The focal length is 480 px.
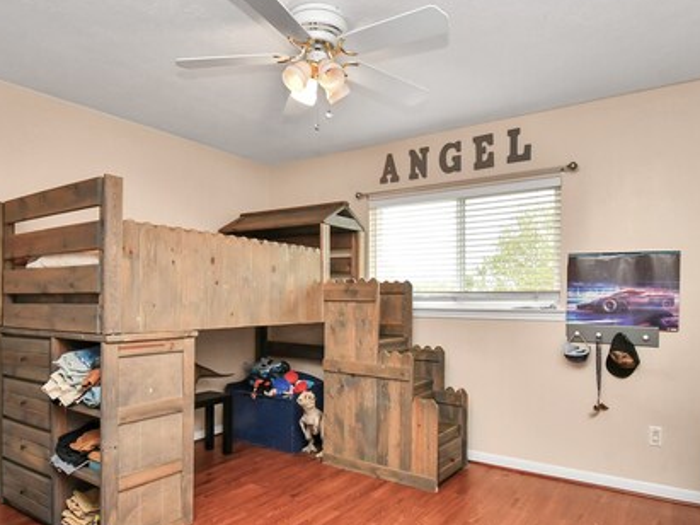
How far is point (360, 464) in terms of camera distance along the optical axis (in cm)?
330

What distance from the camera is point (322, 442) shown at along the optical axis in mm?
3697

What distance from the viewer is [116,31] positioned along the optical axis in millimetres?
2463

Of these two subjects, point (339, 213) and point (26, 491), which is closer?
point (26, 491)

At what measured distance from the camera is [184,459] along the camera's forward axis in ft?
8.29

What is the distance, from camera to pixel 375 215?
4217 millimetres

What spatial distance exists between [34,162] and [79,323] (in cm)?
140

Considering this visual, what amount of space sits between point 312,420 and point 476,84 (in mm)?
2652

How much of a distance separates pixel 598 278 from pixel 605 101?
1.15 m

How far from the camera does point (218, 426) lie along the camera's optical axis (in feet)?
13.7

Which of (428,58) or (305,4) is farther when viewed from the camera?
(428,58)

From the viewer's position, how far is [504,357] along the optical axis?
11.3ft

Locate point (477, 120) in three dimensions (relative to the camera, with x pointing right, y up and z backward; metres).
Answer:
(0.94, 1.02, -3.59)

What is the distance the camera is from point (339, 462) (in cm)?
341

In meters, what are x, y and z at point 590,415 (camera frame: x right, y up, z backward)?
(1.58, -1.01, -3.09)

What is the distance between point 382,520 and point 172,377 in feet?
4.55

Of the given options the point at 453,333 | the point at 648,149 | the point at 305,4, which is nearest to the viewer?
the point at 305,4

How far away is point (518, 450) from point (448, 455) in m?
0.55

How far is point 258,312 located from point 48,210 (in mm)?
1269

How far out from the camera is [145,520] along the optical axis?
7.68ft

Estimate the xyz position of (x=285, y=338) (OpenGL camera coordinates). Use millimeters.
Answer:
(-622, -746, -4653)

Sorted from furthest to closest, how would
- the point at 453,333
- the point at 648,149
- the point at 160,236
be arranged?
the point at 453,333
the point at 648,149
the point at 160,236

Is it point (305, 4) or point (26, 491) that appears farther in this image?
point (26, 491)
